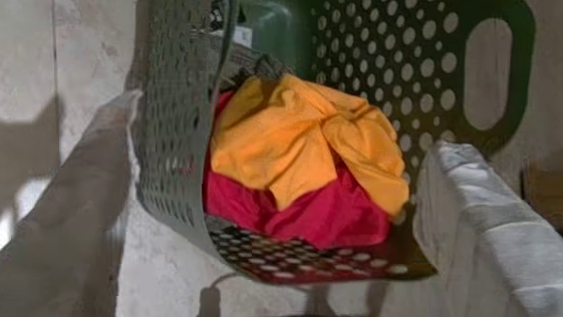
the surface at <90, 60> depth from viewpoint:
739 millimeters
range to the surface at <336, 166>:
661 millimeters
depth of the surface at <172, 29>:
617 millimeters
